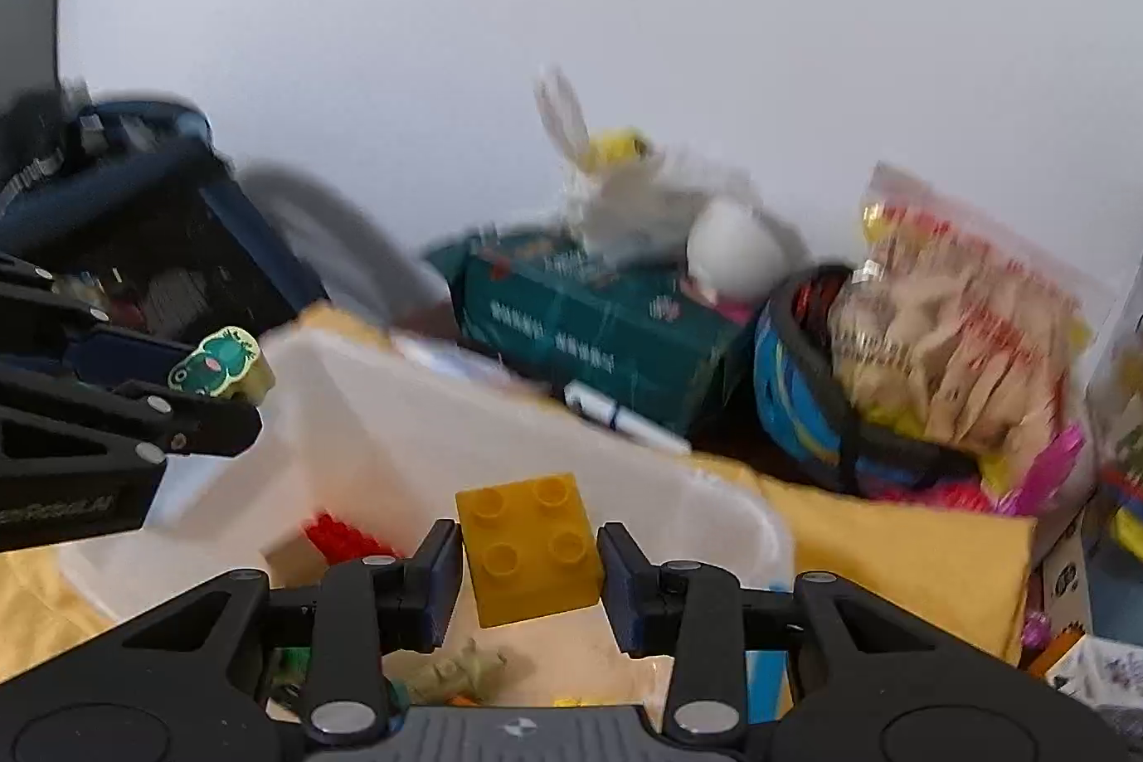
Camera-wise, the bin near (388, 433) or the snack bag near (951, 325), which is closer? The bin, it seems.
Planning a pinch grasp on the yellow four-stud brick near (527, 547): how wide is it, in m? Around 0.026 meters across.
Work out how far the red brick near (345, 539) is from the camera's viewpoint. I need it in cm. About 33.8 centimeters from the camera.
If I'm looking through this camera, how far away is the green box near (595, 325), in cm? 50.4 centimeters.
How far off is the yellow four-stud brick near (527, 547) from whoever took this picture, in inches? Estimated at 4.8 inches.
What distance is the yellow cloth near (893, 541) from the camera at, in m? I'd estimate 0.322 meters.
